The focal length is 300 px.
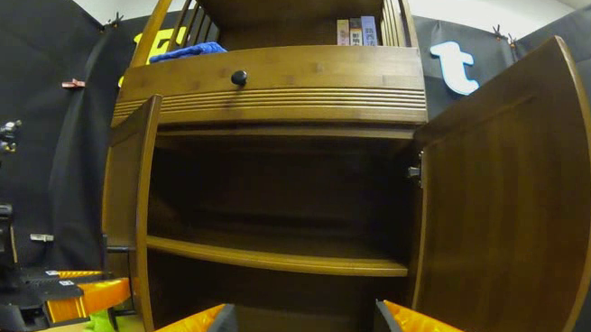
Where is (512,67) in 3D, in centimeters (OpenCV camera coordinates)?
(16.4, -8.7, 16.2)

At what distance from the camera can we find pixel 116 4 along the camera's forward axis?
5.283 feet

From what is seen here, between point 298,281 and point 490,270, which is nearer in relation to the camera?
point 490,270

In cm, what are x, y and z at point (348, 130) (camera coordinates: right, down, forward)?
(7.8, -5.9, 41.5)

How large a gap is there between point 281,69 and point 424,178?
0.289m

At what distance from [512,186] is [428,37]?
3.712 feet

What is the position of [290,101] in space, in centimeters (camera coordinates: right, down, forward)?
(-0.7, -11.1, 42.8)

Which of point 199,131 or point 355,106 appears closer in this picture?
point 355,106

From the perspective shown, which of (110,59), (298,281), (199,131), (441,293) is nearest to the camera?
(441,293)

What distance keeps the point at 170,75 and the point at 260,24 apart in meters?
0.600

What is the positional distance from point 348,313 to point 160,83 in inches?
31.39

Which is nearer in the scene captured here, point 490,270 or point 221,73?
point 490,270

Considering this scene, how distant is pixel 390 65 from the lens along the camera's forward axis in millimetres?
413

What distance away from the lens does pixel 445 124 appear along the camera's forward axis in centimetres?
29.4

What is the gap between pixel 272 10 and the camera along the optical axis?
84.1 cm

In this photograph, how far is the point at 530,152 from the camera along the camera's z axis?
15.1 centimetres

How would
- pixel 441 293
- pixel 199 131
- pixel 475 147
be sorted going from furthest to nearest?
pixel 199 131 → pixel 441 293 → pixel 475 147

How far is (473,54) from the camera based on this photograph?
0.970 m

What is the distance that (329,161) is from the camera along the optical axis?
2.671 ft

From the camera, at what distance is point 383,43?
74.1 cm

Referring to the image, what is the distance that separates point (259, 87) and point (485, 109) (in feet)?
1.096

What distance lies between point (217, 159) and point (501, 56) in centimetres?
127.3

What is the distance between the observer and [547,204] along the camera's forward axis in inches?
5.06
